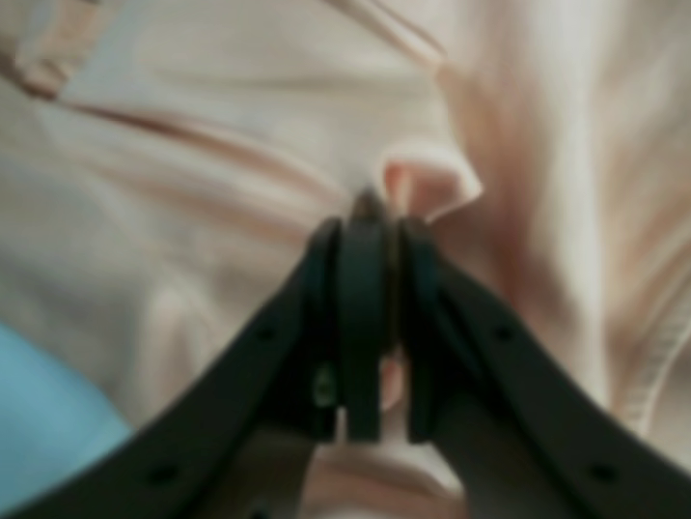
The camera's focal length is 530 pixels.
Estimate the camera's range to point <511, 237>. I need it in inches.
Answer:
About 5.9 in from the camera.
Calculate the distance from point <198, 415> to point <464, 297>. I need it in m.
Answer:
Approximately 0.048 m.
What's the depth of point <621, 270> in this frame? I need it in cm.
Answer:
14.0 cm.
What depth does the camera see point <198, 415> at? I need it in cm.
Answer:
It's 6.8 cm away.
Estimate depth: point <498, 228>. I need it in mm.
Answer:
About 149 mm from the camera.
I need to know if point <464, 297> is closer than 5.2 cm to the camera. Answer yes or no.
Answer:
No
